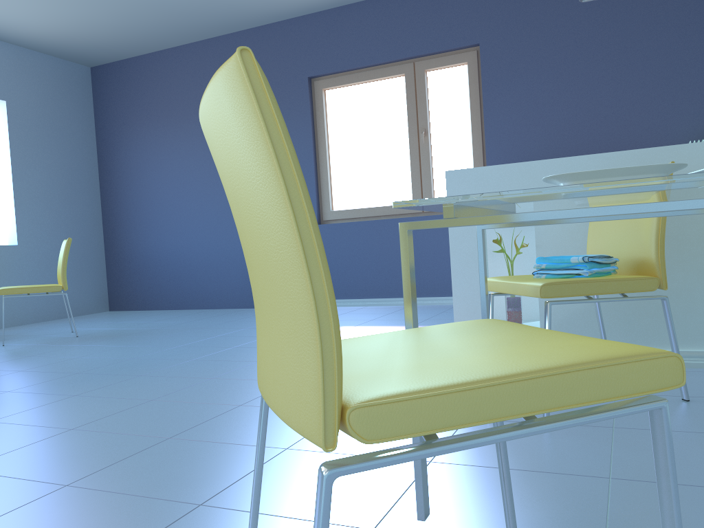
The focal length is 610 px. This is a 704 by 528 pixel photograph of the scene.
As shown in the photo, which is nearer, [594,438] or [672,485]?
[672,485]

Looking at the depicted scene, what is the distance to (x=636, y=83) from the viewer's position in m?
4.18

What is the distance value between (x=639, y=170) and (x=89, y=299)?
5992 mm

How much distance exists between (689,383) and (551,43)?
3.15m

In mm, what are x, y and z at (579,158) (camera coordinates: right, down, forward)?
(860, -400, 2309)

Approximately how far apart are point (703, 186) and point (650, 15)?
3739 millimetres

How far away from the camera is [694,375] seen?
2082mm

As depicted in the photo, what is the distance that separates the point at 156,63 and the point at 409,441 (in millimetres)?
5316

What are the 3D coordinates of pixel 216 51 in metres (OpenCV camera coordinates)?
(-1.24, -1.95, 5.58)

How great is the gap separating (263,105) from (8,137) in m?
5.72

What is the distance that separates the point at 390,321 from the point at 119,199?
3521 millimetres

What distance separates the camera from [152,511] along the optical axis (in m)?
1.25

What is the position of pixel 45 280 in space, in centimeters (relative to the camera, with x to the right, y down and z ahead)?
(-283, 15, 563)

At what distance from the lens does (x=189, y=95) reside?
5732mm

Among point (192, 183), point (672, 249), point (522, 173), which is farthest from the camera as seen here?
point (192, 183)

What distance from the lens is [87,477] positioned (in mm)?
1472

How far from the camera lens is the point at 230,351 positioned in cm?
321

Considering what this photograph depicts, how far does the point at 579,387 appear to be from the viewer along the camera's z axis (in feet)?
2.07

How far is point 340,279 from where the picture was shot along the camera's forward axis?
204 inches

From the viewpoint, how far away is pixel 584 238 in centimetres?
232

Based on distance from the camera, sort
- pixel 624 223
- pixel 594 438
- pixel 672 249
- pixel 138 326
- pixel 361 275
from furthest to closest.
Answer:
pixel 361 275, pixel 138 326, pixel 672 249, pixel 624 223, pixel 594 438

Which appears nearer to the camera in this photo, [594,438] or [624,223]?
[594,438]

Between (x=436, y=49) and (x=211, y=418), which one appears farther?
(x=436, y=49)
